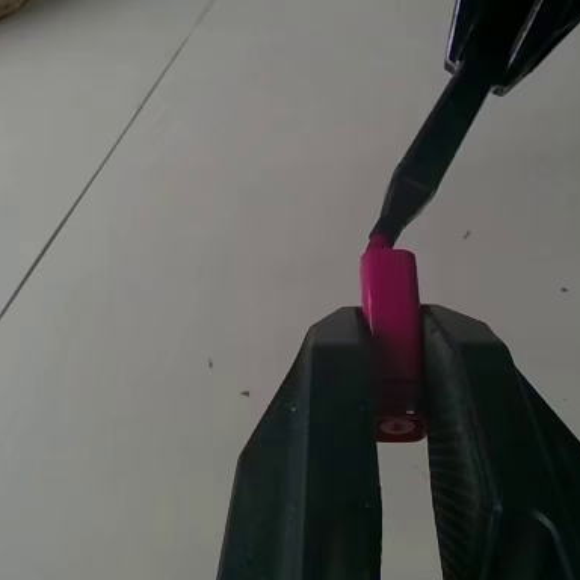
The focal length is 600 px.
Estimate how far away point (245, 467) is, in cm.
6.6
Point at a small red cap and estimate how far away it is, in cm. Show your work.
Position in the image: (388, 311)
Endpoints: (387, 243), (397, 442)
Size in the image = sqrt((397 - 387)^2 + (442 - 243)^2) = 199 px
True size: about 3.3 cm
Distance from the camera = focal length * true size / size in the image = 600 * 3.3 / 199 = 9.9 cm
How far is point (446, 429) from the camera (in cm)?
7.6
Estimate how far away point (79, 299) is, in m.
0.235
